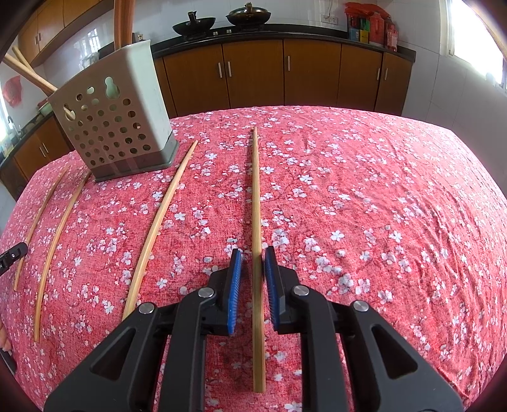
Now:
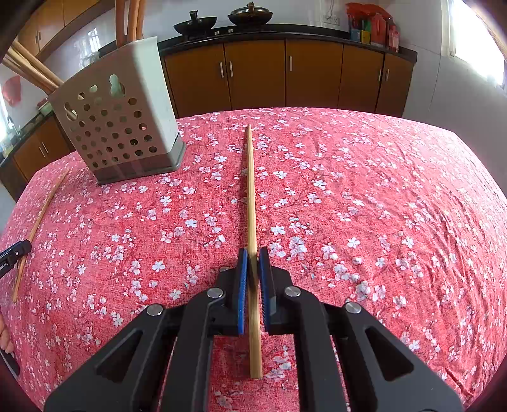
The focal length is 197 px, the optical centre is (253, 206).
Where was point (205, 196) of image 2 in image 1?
[194, 191]
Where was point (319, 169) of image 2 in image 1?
[307, 165]
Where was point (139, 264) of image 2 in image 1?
[130, 255]
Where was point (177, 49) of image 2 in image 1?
[176, 49]
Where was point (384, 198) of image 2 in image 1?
[372, 193]
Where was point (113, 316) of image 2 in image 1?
[104, 304]
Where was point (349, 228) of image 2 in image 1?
[333, 222]
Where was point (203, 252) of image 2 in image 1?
[189, 243]
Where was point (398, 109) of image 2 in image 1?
[397, 107]
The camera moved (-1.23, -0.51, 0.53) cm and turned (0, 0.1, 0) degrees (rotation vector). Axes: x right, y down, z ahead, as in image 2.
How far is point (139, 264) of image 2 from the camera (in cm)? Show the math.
Match in image 1: (130, 255)
Lens distortion: too large to triangulate
Estimated depth ≈ 12.8 cm
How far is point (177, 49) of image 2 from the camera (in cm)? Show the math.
Match in image 1: (176, 49)
Lens distortion: too large to triangulate
Estimated depth ≈ 82.7 cm
